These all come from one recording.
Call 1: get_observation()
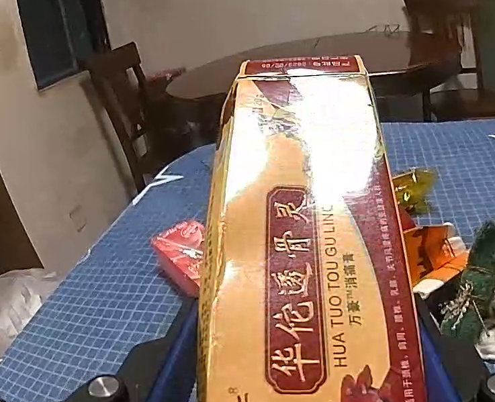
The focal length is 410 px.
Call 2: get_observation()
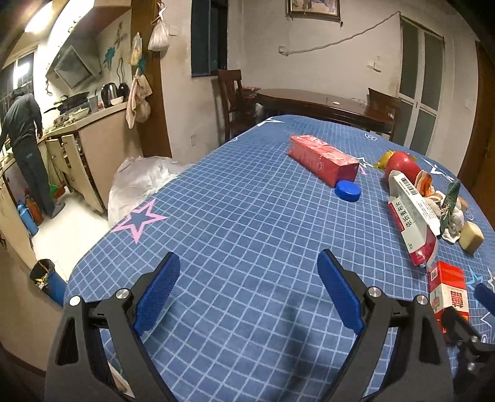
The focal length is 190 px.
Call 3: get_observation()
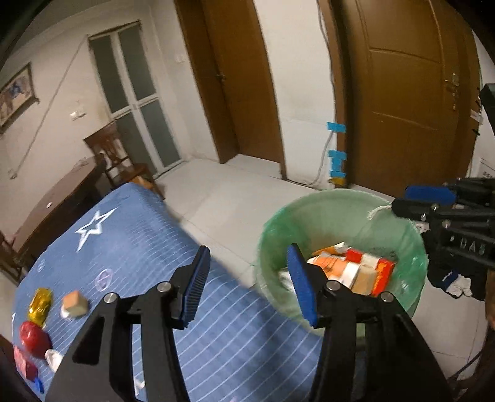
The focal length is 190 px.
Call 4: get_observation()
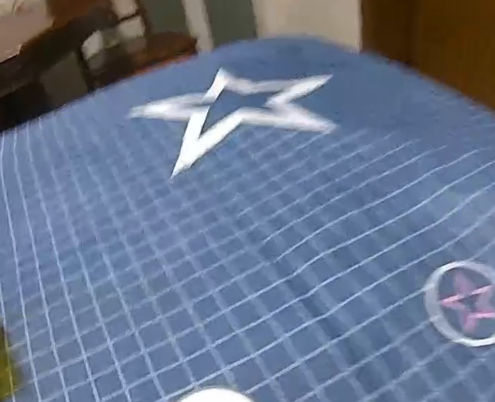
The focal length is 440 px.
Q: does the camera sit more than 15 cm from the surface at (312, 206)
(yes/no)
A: Yes.
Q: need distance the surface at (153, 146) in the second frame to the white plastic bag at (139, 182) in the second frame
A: 39.9 cm.
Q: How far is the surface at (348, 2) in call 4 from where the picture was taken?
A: 188.2 cm.
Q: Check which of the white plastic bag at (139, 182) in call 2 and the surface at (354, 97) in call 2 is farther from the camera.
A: The surface at (354, 97) in call 2.
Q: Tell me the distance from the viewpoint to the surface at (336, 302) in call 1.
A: 9.5 cm.
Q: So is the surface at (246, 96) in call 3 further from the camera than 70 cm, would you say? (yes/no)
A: Yes.
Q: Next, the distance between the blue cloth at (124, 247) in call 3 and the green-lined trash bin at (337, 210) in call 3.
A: 39.1 cm.
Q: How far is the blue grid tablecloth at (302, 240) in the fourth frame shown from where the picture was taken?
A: 20.3 cm.
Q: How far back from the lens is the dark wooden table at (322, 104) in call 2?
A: 96.0 cm.
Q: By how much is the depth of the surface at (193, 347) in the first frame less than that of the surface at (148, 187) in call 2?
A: 99.6 cm.
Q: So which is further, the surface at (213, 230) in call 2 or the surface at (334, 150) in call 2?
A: The surface at (334, 150) in call 2.
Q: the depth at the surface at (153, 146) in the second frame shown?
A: 132.1 cm.
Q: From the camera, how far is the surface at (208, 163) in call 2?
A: 32.0 cm.
